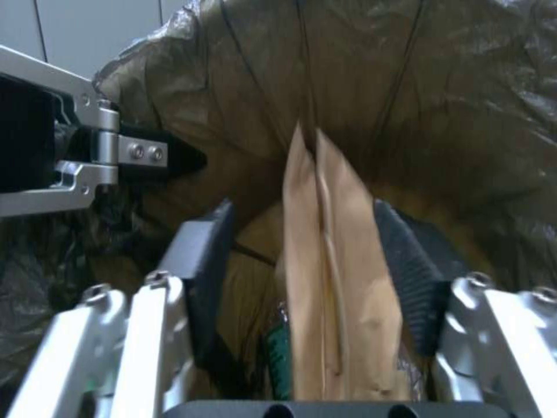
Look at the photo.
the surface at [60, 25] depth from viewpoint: 129 centimeters
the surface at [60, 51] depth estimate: 131 centimeters
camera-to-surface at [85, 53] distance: 135 centimeters
